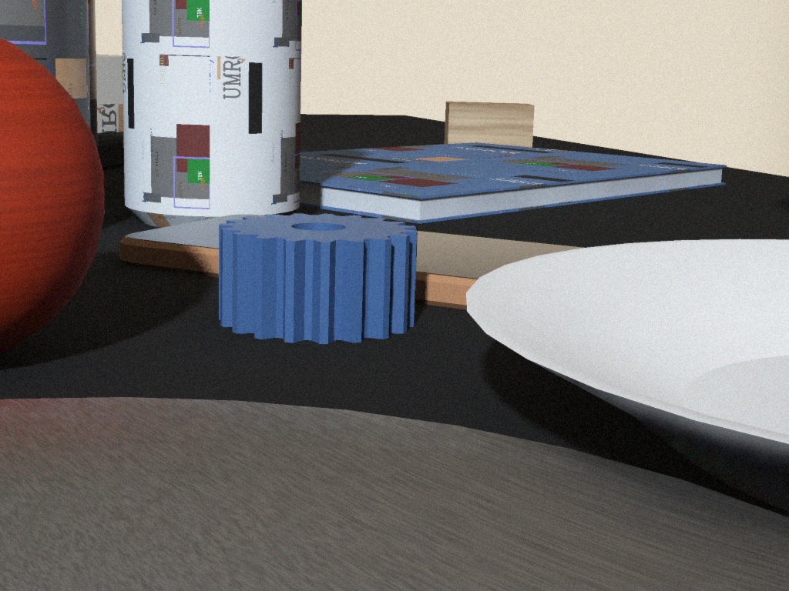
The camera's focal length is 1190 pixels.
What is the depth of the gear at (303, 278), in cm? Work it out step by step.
Actual span ≈ 4.5 cm
Endpoints: (219, 276), (415, 281)
Span in pixels = √((415 - 219)² + (281 - 276)²) = 196 px
Distance = focal length × actual span / span in pixels = 1190 × 4.5 / 196 = 27.3 cm
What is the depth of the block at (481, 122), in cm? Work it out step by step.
Actual span ≈ 5.6 cm
Endpoints: (445, 121), (532, 125)
Span in pixels = √((532 - 445)² + (125 - 121)²) = 87 px
Distance = focal length × actual span / span in pixels = 1190 × 5.6 / 87 = 76.6 cm
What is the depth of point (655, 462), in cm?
18.9
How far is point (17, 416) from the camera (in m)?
0.157
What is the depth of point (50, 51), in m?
0.370
